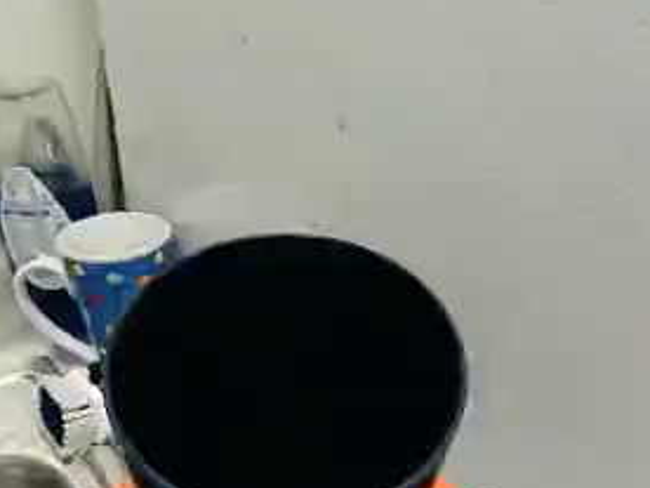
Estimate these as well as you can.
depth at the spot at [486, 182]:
23.5 cm.
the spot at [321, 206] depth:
31.6 cm.
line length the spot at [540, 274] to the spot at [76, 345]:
39.3 cm.
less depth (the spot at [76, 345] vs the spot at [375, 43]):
The spot at [375, 43].
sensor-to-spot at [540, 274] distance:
22.3 cm.
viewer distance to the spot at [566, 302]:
21.7 cm.
